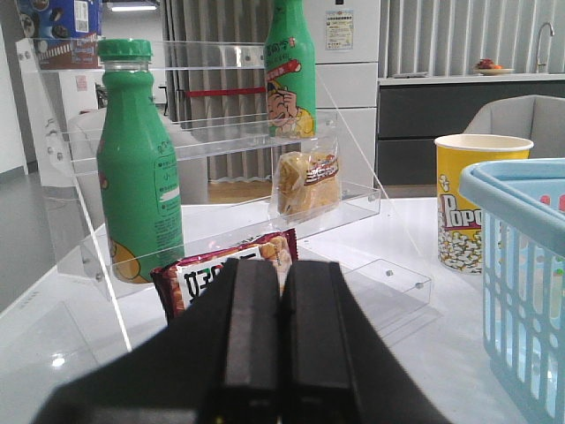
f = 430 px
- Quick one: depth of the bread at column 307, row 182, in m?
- The camera is separated from the bread at column 307, row 182 by 0.487 m.
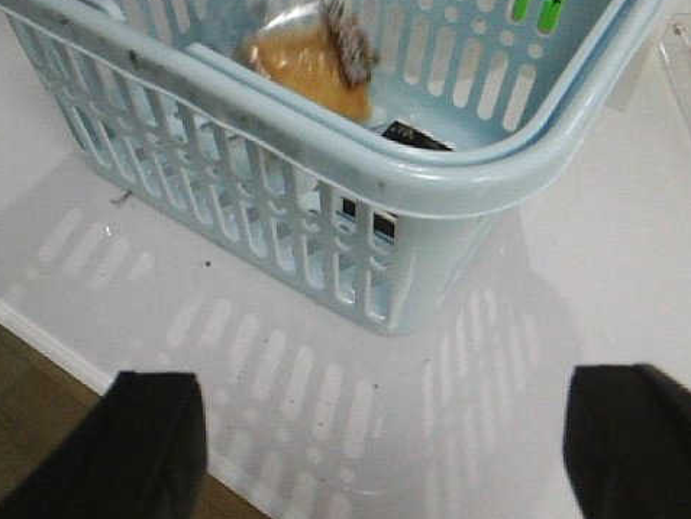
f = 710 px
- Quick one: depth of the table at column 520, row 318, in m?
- The camera is separated from the table at column 520, row 318 by 0.422 m.
